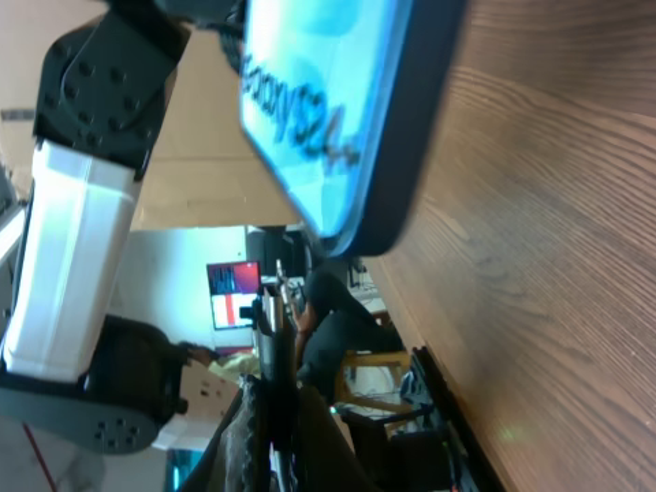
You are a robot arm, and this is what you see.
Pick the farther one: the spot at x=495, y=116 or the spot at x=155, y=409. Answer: spot at x=495, y=116
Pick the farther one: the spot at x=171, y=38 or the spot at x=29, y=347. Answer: spot at x=29, y=347
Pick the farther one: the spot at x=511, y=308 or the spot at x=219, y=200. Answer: spot at x=219, y=200
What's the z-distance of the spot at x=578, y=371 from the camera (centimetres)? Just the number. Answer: 34.1
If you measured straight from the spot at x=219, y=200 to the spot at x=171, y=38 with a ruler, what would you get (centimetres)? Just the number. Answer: 75.6
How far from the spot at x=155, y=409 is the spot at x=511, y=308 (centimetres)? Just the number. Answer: 31.8
